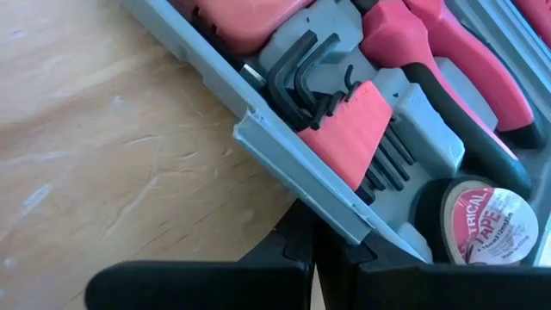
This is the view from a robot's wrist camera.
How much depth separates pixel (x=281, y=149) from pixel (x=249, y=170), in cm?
2.9 centimetres.
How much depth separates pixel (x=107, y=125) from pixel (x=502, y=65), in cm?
3.9 centimetres.
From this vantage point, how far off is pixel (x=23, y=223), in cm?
7.6 centimetres.
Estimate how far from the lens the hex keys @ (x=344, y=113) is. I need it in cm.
9.1 centimetres.
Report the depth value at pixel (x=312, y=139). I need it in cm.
8.2 centimetres.
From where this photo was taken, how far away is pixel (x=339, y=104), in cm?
9.1 centimetres.
